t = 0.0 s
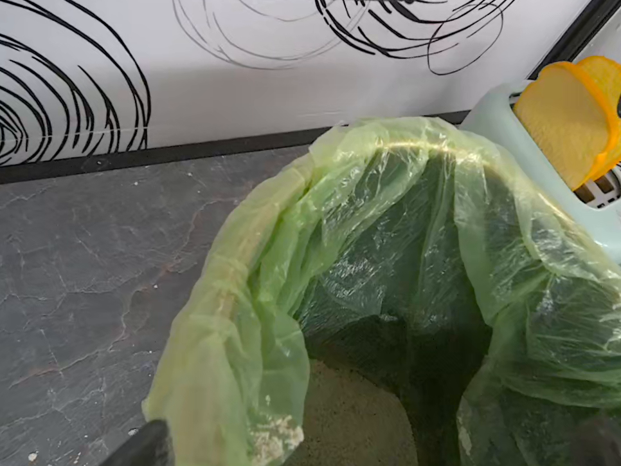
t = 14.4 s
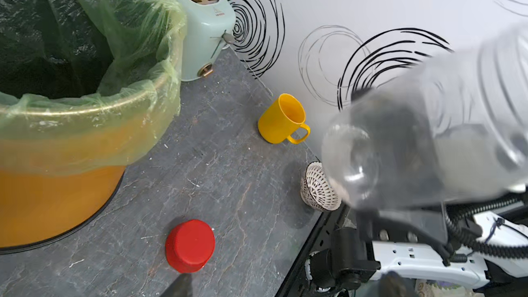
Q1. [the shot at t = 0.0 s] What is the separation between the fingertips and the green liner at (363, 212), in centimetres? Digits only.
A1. 14.8

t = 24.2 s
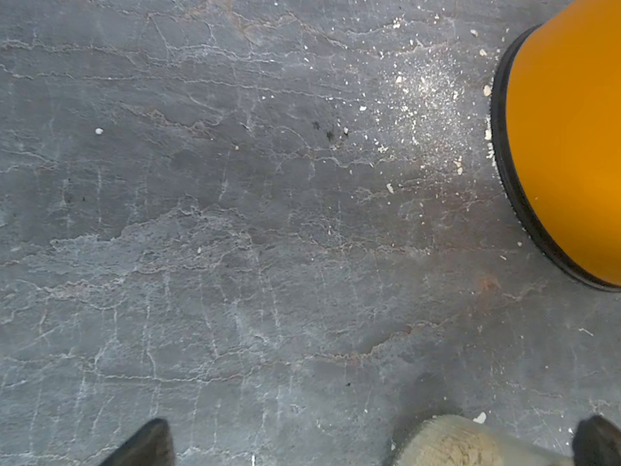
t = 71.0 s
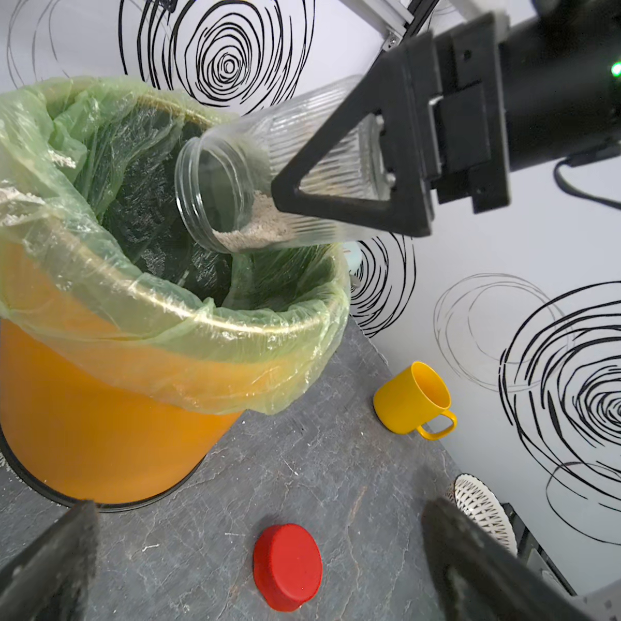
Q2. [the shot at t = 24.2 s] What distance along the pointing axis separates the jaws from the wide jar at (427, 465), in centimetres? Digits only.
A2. 8.0

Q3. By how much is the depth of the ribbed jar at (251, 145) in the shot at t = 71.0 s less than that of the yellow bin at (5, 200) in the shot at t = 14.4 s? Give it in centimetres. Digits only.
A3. 3.6

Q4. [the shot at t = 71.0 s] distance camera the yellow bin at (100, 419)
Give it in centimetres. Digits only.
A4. 22.3

